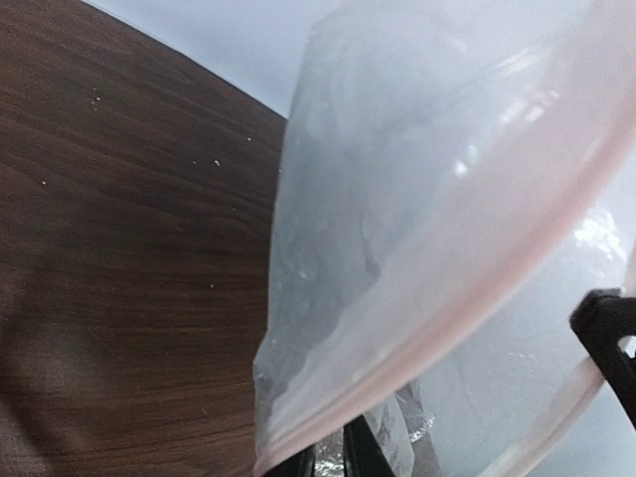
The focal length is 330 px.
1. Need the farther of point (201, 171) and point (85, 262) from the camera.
point (201, 171)
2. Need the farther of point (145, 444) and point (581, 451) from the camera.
point (581, 451)
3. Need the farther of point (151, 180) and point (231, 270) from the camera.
point (231, 270)
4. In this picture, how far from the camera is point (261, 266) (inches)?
12
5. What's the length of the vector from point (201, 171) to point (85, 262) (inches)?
6
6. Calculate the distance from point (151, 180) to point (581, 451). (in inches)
27
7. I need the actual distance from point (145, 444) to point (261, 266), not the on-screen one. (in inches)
8
